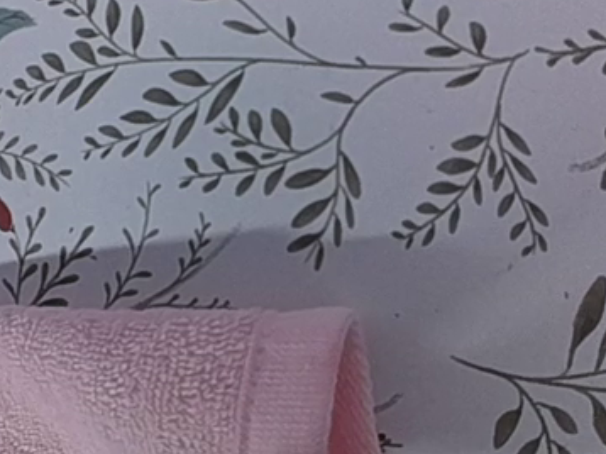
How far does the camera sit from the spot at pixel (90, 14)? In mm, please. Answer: It's about 121 mm away.
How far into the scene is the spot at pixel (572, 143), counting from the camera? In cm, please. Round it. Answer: About 10 cm.
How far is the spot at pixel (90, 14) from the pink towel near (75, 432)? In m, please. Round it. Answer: The distance is about 0.09 m.
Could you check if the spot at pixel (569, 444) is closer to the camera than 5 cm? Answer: no
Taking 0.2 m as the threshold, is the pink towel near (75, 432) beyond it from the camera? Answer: no
